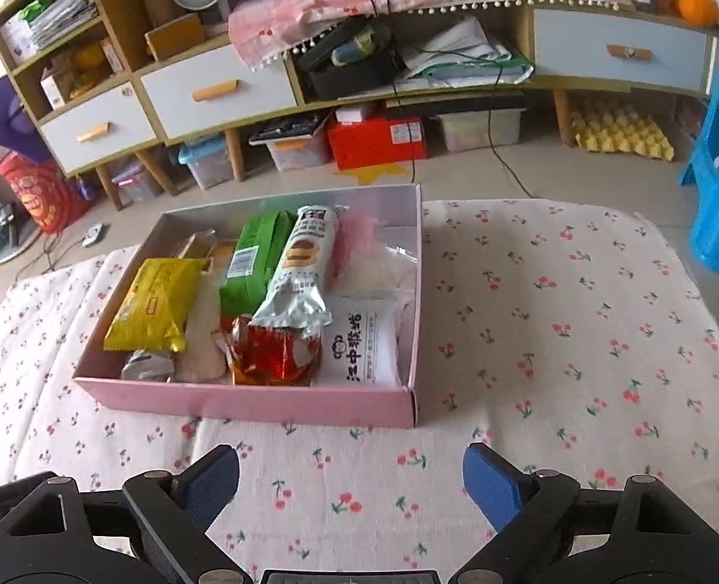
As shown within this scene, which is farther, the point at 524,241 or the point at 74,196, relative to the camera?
the point at 74,196

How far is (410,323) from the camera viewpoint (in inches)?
10.94

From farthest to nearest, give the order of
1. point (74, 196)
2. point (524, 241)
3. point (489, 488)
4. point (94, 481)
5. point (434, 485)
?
1. point (74, 196)
2. point (524, 241)
3. point (94, 481)
4. point (434, 485)
5. point (489, 488)

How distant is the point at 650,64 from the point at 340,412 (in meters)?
1.068

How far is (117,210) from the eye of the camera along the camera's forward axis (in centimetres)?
125.1

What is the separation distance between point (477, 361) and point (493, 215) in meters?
0.156

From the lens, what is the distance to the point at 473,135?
1.023 metres

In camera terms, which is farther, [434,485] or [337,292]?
[337,292]

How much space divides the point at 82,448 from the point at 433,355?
281mm

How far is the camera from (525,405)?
9.99 inches

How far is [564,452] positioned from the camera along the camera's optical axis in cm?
22.7

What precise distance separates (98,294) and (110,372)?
14.1 centimetres

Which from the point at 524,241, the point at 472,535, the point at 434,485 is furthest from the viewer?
the point at 524,241

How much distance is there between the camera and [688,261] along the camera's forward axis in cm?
70.8

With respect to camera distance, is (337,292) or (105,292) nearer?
(337,292)

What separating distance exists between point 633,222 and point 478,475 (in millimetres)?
343

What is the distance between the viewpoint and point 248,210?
390 mm

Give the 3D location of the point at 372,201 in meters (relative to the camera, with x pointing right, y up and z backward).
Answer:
(0.011, 0.077, -0.372)

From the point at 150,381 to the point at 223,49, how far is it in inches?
34.51

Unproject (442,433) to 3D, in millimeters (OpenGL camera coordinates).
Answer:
(50, -84, -252)

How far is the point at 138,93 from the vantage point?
93.4 cm

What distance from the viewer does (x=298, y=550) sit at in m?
0.216

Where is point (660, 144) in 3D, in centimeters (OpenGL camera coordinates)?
(78.7, 41.4, -92.2)
